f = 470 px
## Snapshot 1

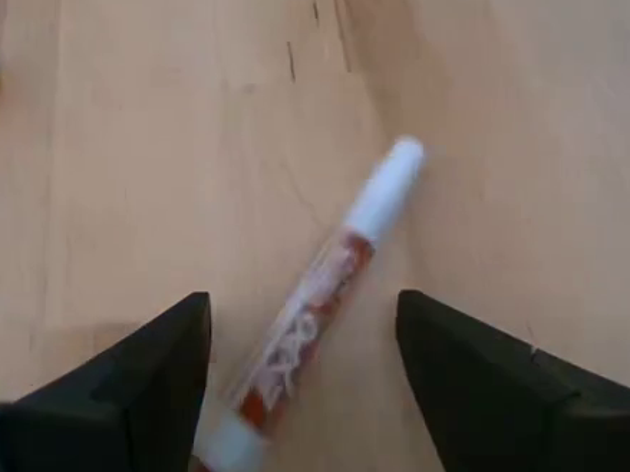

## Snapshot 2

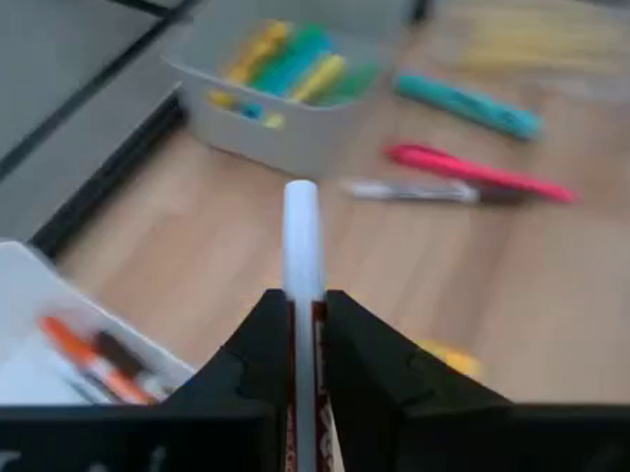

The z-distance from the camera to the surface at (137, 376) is 26.0 centimetres.
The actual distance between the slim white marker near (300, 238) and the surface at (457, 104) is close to 32.1 centimetres.
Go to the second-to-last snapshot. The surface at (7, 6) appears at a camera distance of 14.4 centimetres.
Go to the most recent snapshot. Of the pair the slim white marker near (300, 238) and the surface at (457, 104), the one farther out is the surface at (457, 104).
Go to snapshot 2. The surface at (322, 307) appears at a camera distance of 9.9 centimetres.
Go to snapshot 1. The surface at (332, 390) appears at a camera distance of 10.7 centimetres.
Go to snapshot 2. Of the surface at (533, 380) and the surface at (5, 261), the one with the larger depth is the surface at (533, 380).
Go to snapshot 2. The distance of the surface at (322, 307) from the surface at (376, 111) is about 31.5 centimetres.
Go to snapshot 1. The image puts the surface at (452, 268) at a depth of 11.9 centimetres.
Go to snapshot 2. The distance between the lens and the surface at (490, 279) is 31.4 centimetres.
